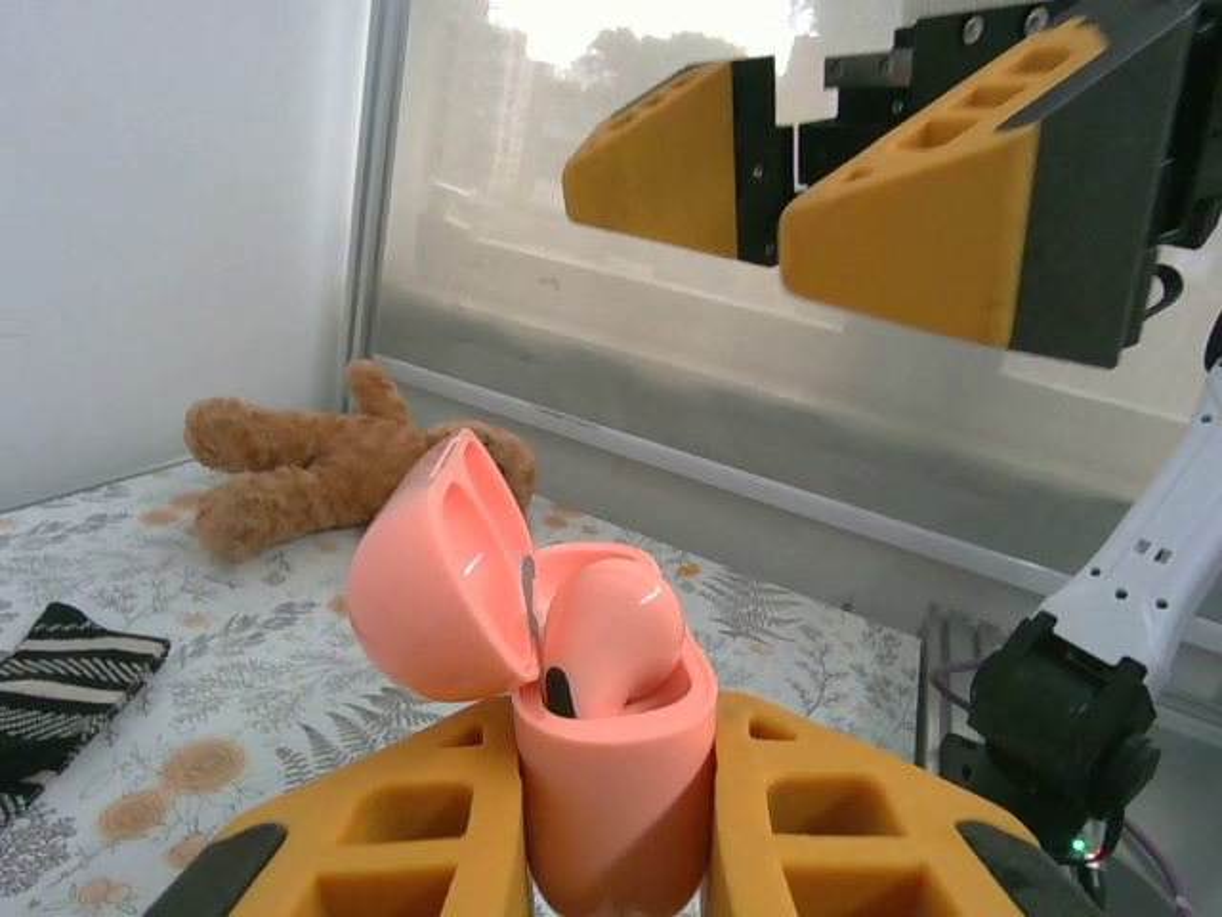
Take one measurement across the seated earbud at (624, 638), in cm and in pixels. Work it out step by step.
Real size ≈ 1.5 cm
Opposite edges: (543, 638), (684, 638)
Apparent size = 684 - 543 = 141 px
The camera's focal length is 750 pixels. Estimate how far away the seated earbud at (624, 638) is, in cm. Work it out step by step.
Distance from the camera = focal length × real size / apparent size = 750 × 1.5 / 141 = 8.0 cm
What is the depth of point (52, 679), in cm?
42.2
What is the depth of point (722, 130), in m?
0.225
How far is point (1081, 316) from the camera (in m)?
0.130
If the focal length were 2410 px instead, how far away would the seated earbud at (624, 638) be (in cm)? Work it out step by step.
Distance from the camera = focal length × real size / apparent size = 2410 × 1.5 / 141 = 25.6 cm
